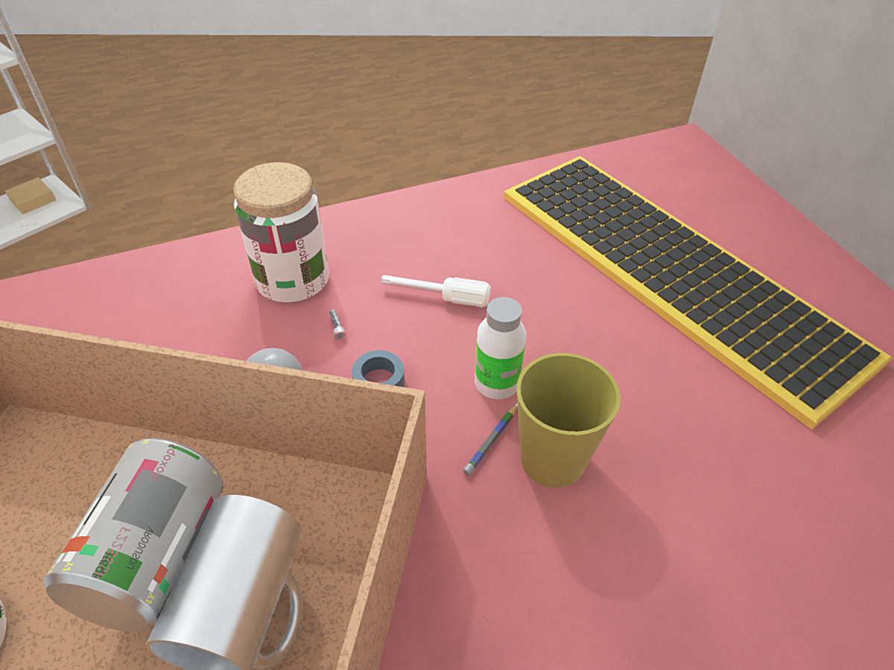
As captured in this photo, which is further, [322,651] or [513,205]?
[513,205]

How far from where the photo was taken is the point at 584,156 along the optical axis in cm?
93.0

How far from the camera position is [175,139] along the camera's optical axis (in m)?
2.34

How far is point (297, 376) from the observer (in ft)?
1.70

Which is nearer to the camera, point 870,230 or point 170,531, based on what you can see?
point 170,531

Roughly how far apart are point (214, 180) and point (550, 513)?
6.277 feet

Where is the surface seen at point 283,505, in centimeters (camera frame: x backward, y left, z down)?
(-57.5, 13.6, 14.2)

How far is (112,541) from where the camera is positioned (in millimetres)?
433

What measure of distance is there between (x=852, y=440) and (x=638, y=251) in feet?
0.94

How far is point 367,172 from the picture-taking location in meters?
2.22

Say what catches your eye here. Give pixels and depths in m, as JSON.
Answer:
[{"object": "screwdriver", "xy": [449, 289], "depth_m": 0.722}, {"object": "pencil", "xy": [489, 441], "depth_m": 0.614}]

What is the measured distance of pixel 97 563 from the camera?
1.384 feet

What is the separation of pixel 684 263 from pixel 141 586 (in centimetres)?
60.7

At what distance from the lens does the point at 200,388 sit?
55.6 centimetres

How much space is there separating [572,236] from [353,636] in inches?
20.94

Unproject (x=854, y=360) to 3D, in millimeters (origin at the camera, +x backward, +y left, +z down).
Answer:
(-669, -394, 25)

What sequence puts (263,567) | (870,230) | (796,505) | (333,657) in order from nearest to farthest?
(263,567) → (333,657) → (796,505) → (870,230)

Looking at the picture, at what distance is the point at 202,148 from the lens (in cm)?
230.5
